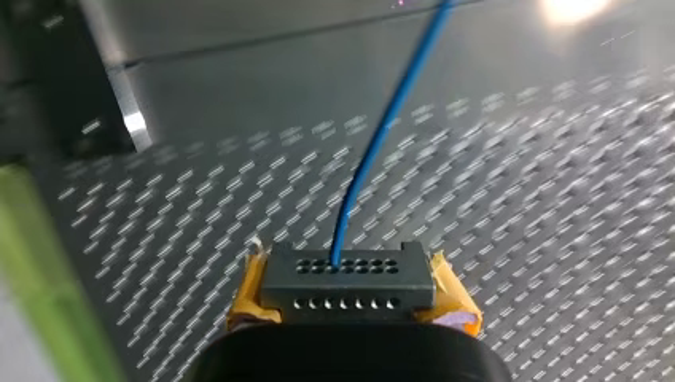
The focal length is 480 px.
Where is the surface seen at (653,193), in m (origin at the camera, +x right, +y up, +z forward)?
(0.193, 0.007, 0.295)

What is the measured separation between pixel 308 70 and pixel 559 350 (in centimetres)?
26.1

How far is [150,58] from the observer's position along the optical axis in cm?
27.3

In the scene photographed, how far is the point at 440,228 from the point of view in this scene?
1.015 ft

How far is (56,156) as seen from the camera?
0.298m

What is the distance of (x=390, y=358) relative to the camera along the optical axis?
8.0 cm

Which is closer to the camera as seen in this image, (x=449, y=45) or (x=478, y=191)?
(x=449, y=45)

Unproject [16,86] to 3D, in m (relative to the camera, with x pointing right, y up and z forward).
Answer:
(-0.189, 0.069, 0.281)

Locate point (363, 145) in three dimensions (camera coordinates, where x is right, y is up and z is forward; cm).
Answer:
(1.5, 3.6, 28.9)

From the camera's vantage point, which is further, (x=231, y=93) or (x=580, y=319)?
(x=580, y=319)

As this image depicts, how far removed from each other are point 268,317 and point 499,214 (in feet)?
0.719

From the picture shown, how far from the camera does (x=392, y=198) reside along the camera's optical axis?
11.89 inches

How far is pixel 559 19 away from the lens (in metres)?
0.258

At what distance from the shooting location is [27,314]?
13.67 inches

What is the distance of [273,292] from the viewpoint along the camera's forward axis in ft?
0.398

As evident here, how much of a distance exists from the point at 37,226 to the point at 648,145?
387mm

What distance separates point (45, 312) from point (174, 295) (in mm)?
97

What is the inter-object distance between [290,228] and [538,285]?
171mm

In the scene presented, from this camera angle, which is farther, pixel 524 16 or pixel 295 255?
pixel 524 16

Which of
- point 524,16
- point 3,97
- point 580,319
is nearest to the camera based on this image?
point 524,16

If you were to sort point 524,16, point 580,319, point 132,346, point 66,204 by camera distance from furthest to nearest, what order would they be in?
point 132,346 → point 580,319 → point 66,204 → point 524,16

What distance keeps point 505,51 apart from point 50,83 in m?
0.260

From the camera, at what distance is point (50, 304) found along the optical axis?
343 millimetres
